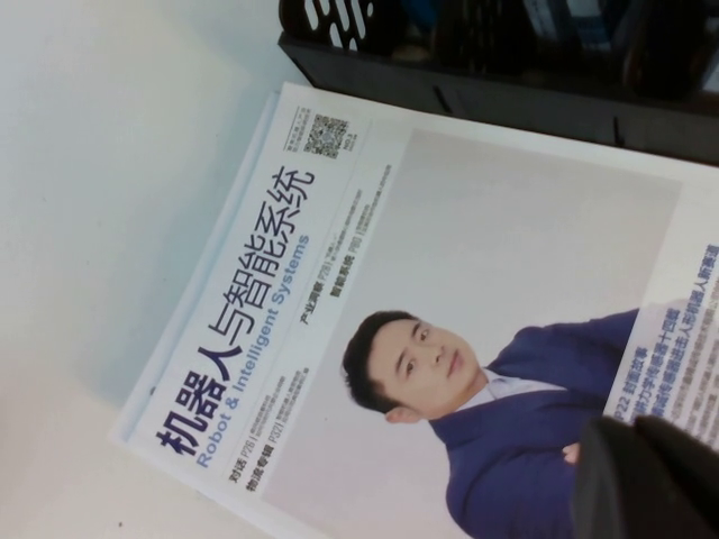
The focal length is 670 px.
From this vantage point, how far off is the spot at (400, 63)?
31.0 cm, roughly.
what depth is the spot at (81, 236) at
Looks like 47.0 cm.
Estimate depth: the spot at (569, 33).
Somewhere near 33.3 cm.
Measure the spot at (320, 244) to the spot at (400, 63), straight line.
Best guess: 10.0 cm.
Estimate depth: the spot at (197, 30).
The camera is 49.1 cm from the spot at (197, 30).
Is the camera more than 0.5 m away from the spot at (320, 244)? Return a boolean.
false
